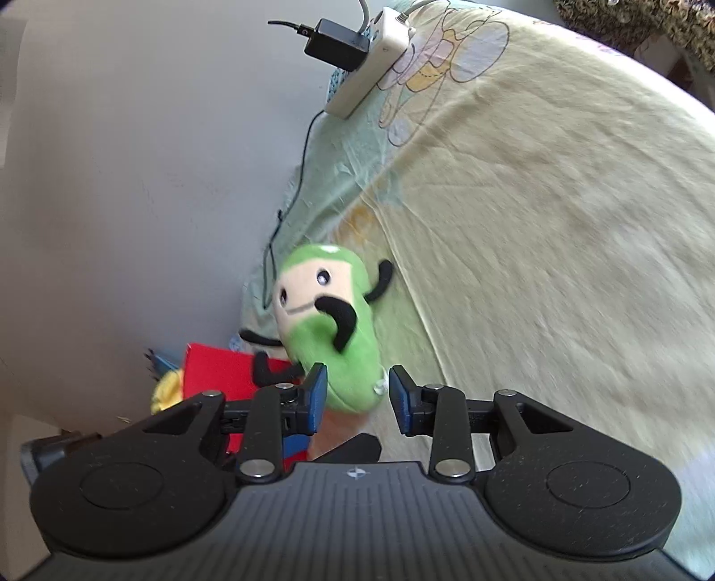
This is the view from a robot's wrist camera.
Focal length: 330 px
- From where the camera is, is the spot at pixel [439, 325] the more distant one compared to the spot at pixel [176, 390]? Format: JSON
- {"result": false}
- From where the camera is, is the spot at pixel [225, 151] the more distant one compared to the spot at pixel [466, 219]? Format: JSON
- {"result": true}
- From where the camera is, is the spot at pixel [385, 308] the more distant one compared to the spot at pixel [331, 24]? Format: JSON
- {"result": false}
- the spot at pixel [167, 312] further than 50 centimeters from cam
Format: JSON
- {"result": true}
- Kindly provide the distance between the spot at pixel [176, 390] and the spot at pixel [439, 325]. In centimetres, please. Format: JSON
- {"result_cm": 25.8}
